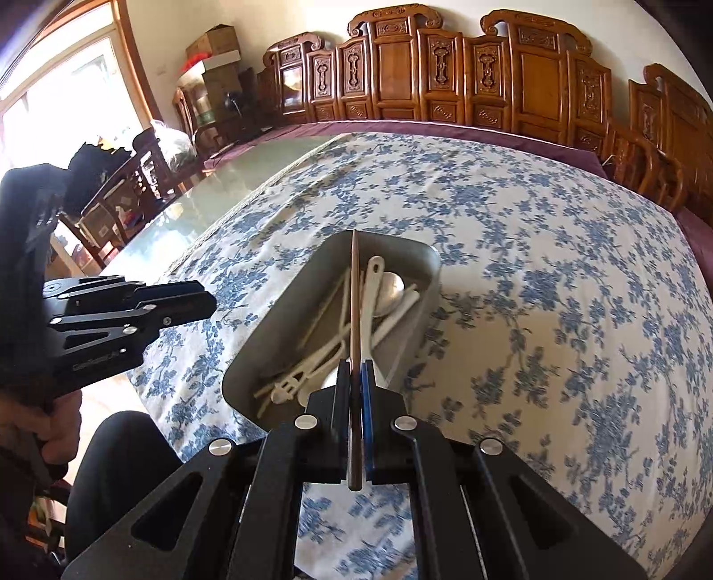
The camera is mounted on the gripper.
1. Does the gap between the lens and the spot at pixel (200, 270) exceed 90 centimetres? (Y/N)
N
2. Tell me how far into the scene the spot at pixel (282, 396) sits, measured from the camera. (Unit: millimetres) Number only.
210
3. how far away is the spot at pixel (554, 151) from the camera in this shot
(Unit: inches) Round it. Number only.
29
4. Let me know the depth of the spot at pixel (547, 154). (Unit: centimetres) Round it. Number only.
73
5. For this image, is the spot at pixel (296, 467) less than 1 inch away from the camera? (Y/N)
N
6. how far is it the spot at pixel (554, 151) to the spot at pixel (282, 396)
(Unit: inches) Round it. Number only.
47
